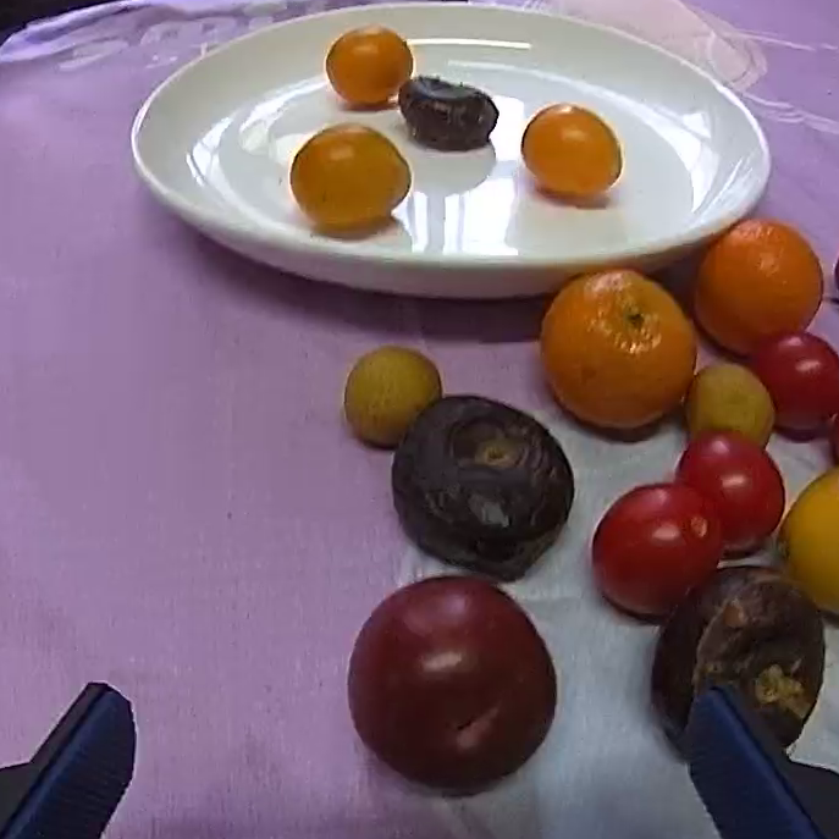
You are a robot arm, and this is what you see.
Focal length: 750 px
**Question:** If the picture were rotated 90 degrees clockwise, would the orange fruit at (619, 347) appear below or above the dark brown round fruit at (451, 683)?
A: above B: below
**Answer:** B: below

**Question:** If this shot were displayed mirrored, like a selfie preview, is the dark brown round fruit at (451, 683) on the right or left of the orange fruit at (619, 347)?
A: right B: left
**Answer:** A: right

